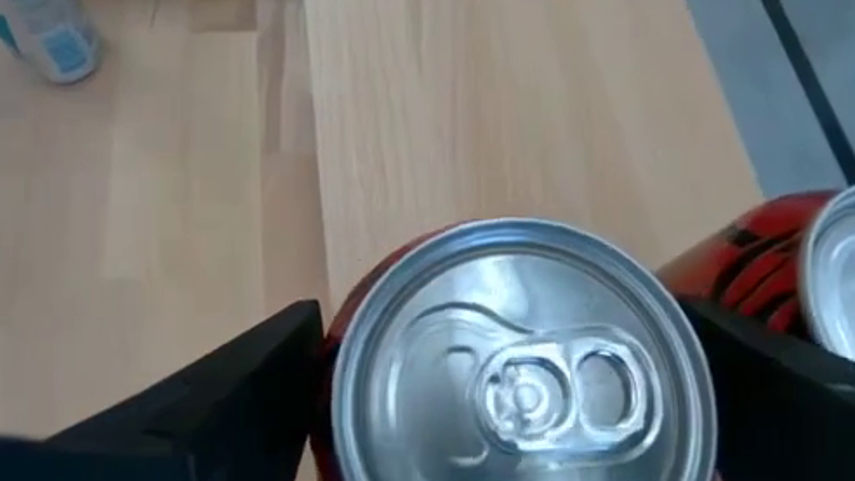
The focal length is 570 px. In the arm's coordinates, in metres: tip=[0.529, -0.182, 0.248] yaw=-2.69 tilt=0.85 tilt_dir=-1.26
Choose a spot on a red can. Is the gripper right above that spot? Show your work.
Red can: at (518, 386)
Going straight down, the gripper lands at: (496, 334)
Gap right in the picture ≈ -0.004 m
Gap up in the picture ≈ -0.016 m
Picture right, in the arm's axes = (cos(yaw), sin(yaw)) = (cos(-2.69), sin(-2.69)) = (-0.900, -0.436)
Picture up, in the arm's axes = (-sin(yaw), cos(yaw)) = (0.436, -0.900)
Move = gap right · picture right + gap up · picture up = -0.004 · (-0.900, -0.436) + (-0.016) · (0.436, -0.900) = (-0.003, 0.016) m
Target = tip + move = (0.529, -0.182) + (-0.003, 0.016) = (0.526, -0.166) m
Distance to move = √((-0.003)² + 0.016²) = 0.016 m
Lined up (within 0.02 m)? 0.016 < 0.02, so yes
